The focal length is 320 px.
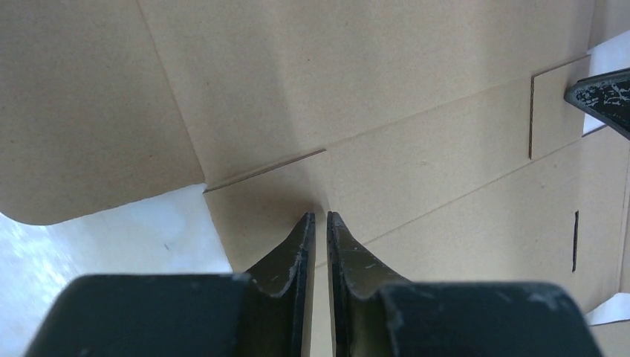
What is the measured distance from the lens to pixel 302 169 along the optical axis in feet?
0.471

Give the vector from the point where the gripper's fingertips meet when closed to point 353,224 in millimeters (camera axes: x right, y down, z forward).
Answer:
(17, 4, 15)

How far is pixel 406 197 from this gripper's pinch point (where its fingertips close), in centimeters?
5.4

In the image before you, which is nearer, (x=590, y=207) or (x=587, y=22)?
(x=587, y=22)

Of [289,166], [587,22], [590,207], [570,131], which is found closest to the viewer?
[289,166]

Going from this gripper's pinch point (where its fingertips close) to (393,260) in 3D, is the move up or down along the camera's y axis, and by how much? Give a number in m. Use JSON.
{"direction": "down", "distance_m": 0.028}

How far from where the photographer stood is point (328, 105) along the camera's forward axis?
14.1cm

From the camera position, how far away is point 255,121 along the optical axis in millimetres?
129

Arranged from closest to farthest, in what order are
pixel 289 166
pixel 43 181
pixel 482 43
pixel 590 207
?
pixel 43 181 → pixel 289 166 → pixel 482 43 → pixel 590 207

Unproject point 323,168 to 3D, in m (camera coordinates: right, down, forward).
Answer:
(0.001, -0.005, 0.148)

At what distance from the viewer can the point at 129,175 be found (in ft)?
0.374

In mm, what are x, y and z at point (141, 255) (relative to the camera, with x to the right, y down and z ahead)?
(-71, 31, 127)

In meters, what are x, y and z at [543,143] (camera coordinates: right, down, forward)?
(0.148, -0.023, 0.211)

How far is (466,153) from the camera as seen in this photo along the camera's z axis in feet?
0.604

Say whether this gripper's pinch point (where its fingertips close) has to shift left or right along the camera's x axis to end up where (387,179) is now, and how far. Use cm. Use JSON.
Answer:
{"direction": "right", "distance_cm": 3.5}

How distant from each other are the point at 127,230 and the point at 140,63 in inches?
2.44

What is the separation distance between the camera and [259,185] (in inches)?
5.41

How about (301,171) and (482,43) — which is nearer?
(301,171)

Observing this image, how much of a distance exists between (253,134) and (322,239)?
52mm

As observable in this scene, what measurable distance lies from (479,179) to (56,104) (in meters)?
0.205

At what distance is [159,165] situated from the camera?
4.63 inches

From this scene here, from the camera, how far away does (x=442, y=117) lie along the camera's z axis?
16.9cm

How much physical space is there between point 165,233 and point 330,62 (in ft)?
0.321

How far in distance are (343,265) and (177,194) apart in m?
0.076

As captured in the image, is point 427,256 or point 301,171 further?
point 427,256

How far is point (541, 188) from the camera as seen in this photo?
0.737 ft

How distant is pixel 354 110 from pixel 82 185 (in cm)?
11.0
